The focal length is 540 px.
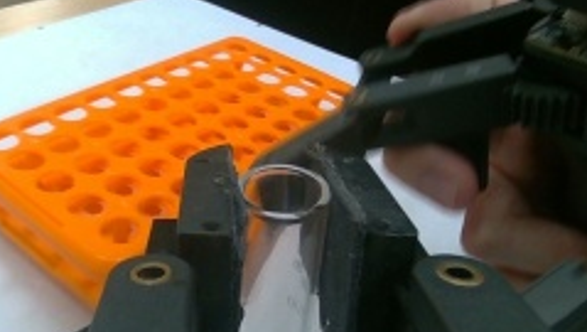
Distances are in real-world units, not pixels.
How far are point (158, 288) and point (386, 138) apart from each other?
0.119 metres

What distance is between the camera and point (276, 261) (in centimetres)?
8.7

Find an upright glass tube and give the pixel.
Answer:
[276,296]

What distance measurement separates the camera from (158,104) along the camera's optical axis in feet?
1.053

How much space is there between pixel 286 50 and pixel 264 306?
18.19 inches

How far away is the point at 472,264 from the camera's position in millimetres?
79

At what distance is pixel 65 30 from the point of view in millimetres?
482

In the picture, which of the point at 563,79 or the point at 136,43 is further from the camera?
the point at 136,43

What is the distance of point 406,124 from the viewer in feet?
0.561

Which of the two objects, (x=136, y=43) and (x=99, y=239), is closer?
(x=99, y=239)

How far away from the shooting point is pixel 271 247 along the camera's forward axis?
87 mm

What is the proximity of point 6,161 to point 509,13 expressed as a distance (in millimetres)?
220

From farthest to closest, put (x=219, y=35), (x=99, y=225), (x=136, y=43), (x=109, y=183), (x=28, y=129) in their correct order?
(x=219, y=35) → (x=136, y=43) → (x=28, y=129) → (x=109, y=183) → (x=99, y=225)

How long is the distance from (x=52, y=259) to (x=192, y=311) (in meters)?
0.201

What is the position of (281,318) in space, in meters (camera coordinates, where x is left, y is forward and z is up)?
(0.002, 0.090, -0.026)

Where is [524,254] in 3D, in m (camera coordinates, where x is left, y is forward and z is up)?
(-0.077, 0.193, -0.030)

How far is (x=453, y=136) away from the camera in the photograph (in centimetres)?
17.4

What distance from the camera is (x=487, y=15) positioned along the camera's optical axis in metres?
0.184
